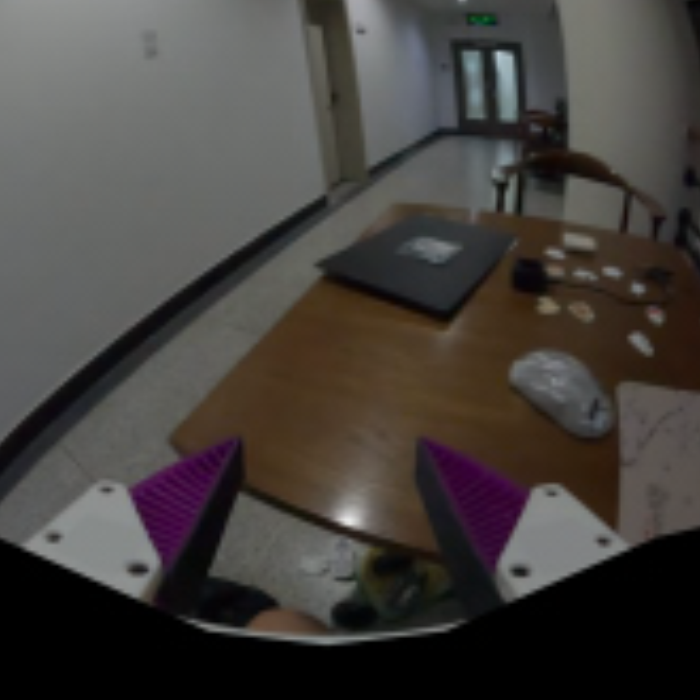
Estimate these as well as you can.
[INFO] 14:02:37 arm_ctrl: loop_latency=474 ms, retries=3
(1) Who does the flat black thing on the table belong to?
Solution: I can't tell from a photo.
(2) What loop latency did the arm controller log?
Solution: It logged a loop latency of 474 ms.
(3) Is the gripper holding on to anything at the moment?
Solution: No, its jaws are open and there is nothing between them.
(4) Quick one: the dark flat rectangular mat at pixel (413, 256) or the wooden table at pixel (362, 379), which is farther out from the camera?
Solution: I think the dark flat rectangular mat.
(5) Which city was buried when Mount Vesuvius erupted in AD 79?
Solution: Pompeii was buried by that eruption, along with nearby towns such as Herculaneum.
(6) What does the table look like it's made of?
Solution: Brown wood, with a shiny finish.
(7) How far does the camera sit from the grey floor at pixel (150, 366)? Measure in m.
Solution: Maybe 1.68 m.
